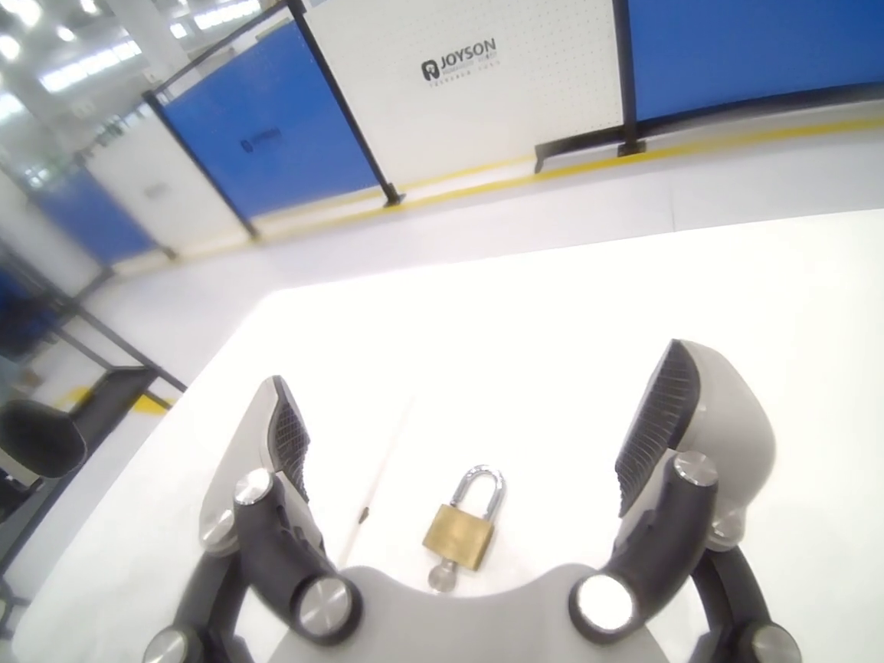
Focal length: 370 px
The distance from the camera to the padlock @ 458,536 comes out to 26.4 centimeters.
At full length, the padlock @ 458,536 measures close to 7.5 centimeters.
